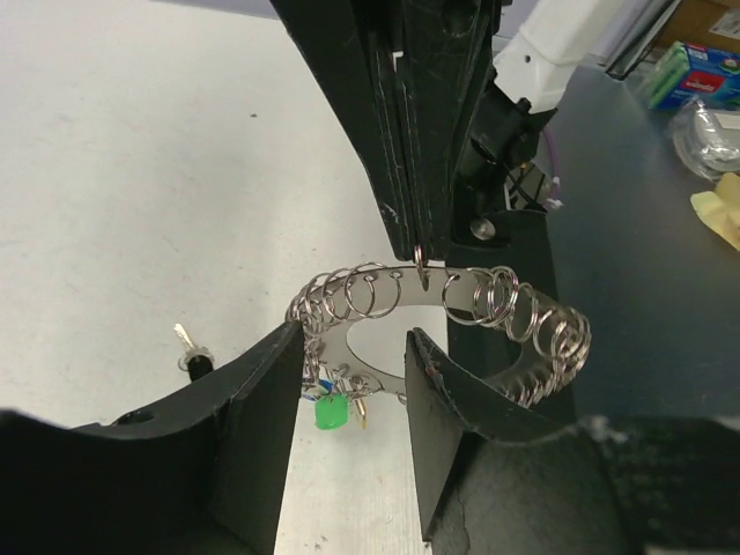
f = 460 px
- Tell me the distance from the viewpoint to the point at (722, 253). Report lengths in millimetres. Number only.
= 584
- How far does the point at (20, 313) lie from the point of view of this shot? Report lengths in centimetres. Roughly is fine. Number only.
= 42
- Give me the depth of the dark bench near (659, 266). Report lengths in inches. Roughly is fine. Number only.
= 22
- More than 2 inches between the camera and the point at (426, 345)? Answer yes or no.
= Yes
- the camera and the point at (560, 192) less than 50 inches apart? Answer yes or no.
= Yes
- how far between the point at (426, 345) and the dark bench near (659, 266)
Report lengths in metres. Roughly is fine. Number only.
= 0.56
